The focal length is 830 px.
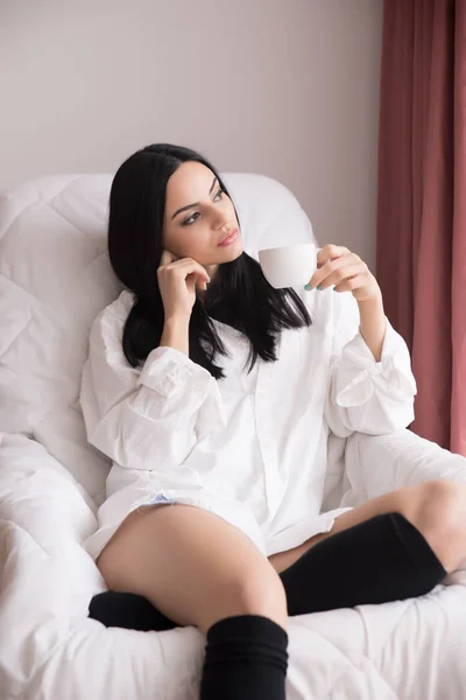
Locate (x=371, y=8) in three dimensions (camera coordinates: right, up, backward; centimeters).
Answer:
(39, 96, -233)

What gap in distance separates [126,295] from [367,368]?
0.50m

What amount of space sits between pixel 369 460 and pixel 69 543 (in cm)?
62

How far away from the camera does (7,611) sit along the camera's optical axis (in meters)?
1.06

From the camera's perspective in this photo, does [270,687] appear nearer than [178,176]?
Yes

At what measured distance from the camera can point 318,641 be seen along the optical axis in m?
1.06

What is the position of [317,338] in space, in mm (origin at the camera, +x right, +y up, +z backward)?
(172, 23, -1696)

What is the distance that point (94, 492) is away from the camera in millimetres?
1590

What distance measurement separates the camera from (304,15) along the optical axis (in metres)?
2.33

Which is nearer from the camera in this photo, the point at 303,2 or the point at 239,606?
the point at 239,606

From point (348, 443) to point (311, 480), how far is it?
12 cm

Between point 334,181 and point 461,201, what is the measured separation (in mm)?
610

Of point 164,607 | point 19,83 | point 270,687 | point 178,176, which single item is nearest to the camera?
point 270,687

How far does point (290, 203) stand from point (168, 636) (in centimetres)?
118

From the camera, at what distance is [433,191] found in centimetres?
196

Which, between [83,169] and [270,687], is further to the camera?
[83,169]

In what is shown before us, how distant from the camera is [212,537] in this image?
119 centimetres

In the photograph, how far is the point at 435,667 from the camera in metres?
1.05

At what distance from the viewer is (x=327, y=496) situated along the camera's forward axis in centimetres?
168

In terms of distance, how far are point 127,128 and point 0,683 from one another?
5.41 feet

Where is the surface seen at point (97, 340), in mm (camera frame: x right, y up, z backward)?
(-258, 19, -1581)

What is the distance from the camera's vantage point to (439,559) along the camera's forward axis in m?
1.17

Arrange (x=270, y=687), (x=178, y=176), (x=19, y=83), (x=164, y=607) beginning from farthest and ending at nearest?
(x=19, y=83) > (x=178, y=176) > (x=164, y=607) > (x=270, y=687)
